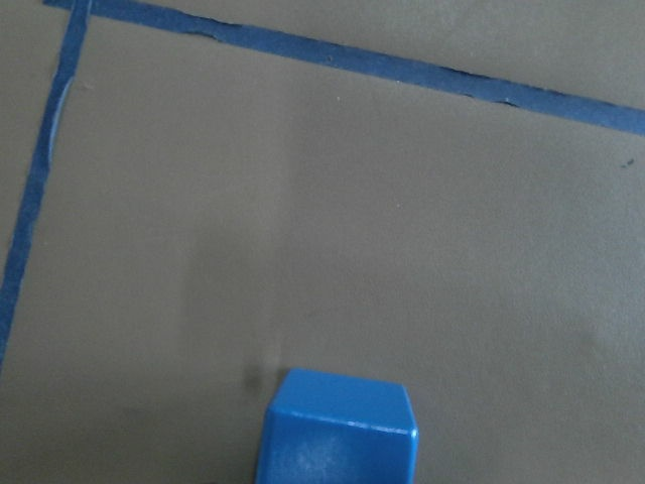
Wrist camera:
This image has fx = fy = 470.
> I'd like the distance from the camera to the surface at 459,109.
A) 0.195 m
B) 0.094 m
A
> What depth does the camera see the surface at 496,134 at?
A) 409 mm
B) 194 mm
B
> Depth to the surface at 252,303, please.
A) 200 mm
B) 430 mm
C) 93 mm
A
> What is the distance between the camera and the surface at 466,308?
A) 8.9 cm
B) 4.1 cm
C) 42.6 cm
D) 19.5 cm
D
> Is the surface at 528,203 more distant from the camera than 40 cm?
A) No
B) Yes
A
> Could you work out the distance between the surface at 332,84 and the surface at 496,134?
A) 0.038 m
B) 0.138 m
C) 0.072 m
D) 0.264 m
C
